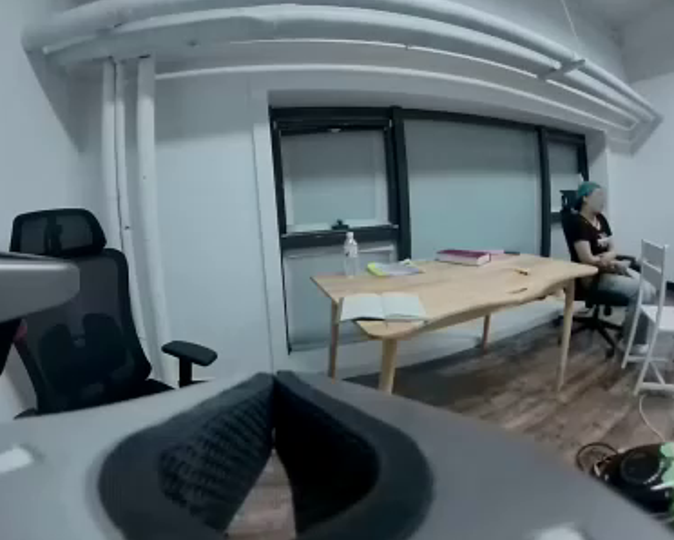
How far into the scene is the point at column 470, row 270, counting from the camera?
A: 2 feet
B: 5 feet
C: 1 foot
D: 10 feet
B
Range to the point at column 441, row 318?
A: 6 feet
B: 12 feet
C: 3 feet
C
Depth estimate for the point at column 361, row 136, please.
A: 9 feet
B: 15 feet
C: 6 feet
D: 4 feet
C
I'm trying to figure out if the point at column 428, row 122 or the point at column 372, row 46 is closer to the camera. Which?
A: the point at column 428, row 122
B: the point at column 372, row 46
B
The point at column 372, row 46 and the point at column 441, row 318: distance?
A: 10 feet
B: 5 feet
B
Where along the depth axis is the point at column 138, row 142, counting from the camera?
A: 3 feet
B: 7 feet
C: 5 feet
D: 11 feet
A
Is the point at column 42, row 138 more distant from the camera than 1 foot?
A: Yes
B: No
A
